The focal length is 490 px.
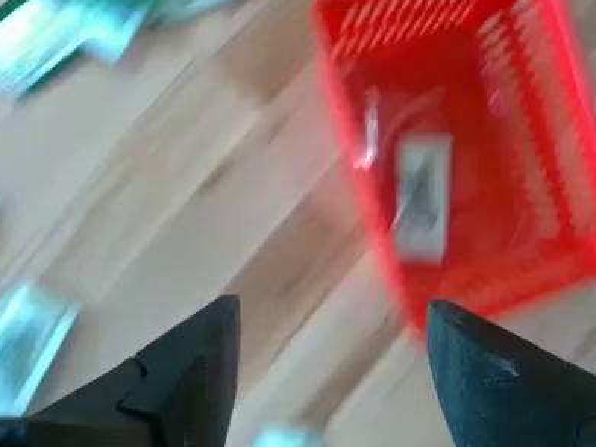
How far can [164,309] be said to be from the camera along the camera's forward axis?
0.806 feet

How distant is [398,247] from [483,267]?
0.048 m

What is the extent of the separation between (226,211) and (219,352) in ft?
0.560

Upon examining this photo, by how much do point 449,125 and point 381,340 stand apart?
12.2 cm

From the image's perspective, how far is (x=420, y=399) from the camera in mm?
266

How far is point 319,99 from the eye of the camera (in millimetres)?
260

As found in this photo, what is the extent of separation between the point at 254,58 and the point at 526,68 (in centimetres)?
13.7

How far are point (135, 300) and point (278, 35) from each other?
0.154m

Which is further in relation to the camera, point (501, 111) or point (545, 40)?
point (501, 111)

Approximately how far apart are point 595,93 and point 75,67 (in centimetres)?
28.4

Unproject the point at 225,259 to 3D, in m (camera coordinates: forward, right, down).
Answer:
(0.251, -0.037, 0.019)

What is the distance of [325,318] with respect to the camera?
259mm

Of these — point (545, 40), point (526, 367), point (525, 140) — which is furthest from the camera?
point (525, 140)

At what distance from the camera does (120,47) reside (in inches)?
9.40

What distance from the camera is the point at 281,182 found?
25.6 cm

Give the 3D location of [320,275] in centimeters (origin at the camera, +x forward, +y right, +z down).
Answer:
(25.9, 1.2, 2.7)

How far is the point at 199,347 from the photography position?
0.256ft

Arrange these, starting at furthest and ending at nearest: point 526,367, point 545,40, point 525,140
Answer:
point 525,140, point 545,40, point 526,367

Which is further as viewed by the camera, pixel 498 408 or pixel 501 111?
pixel 501 111

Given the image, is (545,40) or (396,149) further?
(396,149)

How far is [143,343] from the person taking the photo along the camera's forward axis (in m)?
0.244

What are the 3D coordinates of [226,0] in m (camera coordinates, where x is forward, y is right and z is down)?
(0.252, -0.036, -0.113)

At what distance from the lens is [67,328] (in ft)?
0.774
